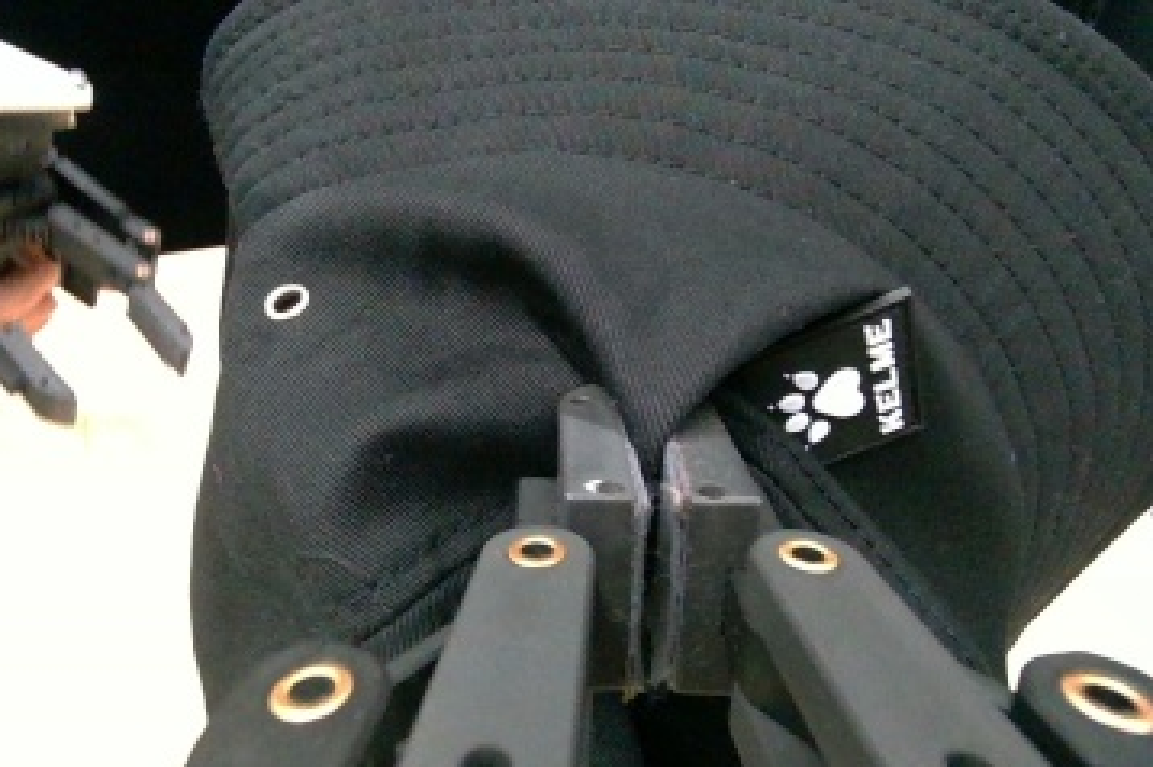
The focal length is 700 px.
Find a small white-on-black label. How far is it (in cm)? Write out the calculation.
Location: (832, 378)
Endpoints: (773, 418), (911, 358)
Apparent size = sqrt((911 - 773)^2 + (418 - 358)^2) = 150 px
Actual size ≈ 2.0 cm
Distance = focal length * actual size / apparent size = 700 * 2.0 / 150 = 9.3 cm
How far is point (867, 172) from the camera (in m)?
0.11
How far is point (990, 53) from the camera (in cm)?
13.5
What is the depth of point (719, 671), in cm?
8.0
